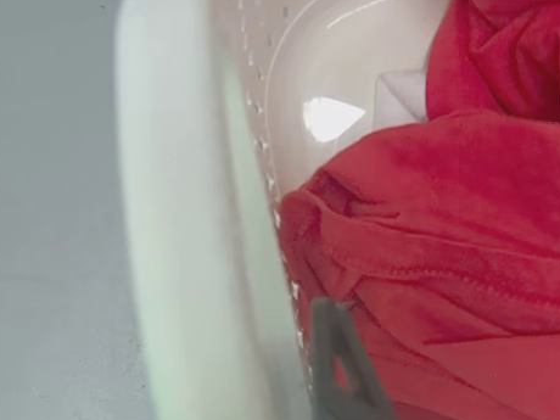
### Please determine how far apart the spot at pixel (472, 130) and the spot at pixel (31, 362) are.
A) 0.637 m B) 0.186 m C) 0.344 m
C

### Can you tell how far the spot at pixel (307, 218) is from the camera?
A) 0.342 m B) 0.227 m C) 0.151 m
B

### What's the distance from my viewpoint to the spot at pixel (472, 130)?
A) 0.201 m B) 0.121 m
A

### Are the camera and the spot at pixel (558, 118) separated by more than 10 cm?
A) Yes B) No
A

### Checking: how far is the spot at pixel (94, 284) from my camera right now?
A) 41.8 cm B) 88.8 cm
A

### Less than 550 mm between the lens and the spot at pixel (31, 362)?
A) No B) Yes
B

